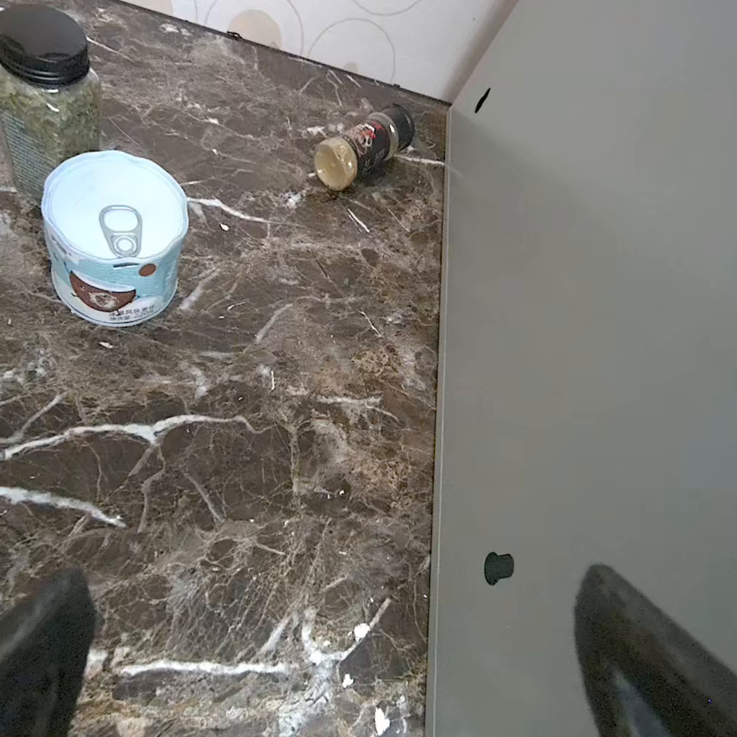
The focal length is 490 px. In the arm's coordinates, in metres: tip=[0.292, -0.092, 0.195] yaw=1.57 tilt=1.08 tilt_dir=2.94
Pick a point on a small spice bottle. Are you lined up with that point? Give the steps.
Small spice bottle: at (43, 81)
Spot straight below the gripper: (190, 640)
Error right in the picture ~ -0.119 m
Error up in the picture ~ 0.223 m
Picture right, in the arm's axes = (cos(yaw), sin(yaw)) = (cos(1.57), sin(1.57)) = (0.001, 1.000)
Picture up, in the arm's axes = (-sin(yaw), cos(yaw)) = (-1.000, 0.001)
Move = error right * picture right + error up * picture up = -0.119 * (0.001, 1.000) + 0.223 * (-1.000, 0.001) = (-0.223, -0.119) m
Target = tip + move = (0.292, -0.092) + (-0.223, -0.119) = (0.069, -0.211) m
Length of the move = sqrt((-0.223)**2 + (-0.119)**2) = 0.253 m
Lined up (within 0.02 m)? 0.253 >= 0.02, so no
